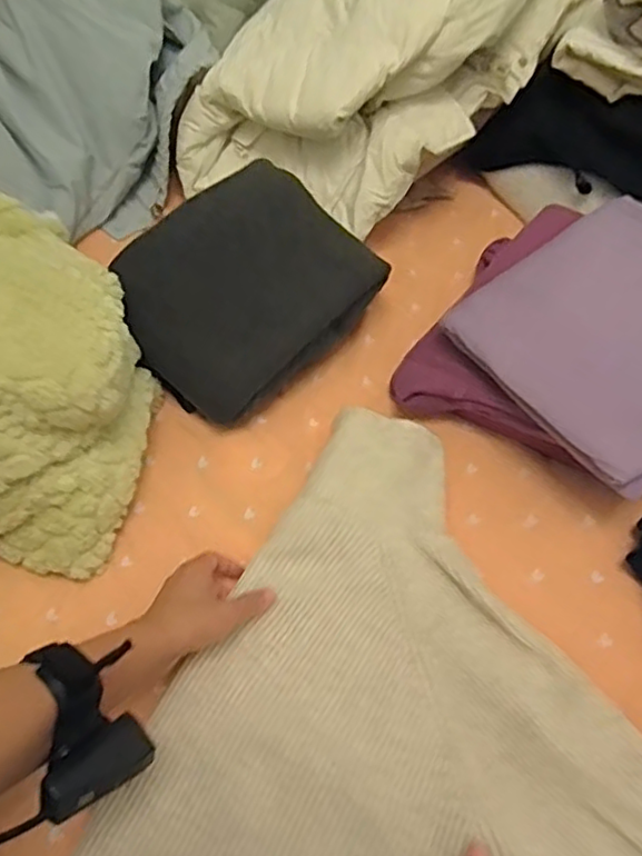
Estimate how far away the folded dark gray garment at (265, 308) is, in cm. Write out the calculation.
Edges: (144, 366), (330, 216)
Physical size ≈ 23.7 cm
Size in pixels = √((330 − 144)² + (366 − 216)²) = 239 px
Focal length ≈ 690 px
Depth = focal length × physical size ÷ size in pixels = 690 × 23.7 ÷ 239 = 68.4 cm
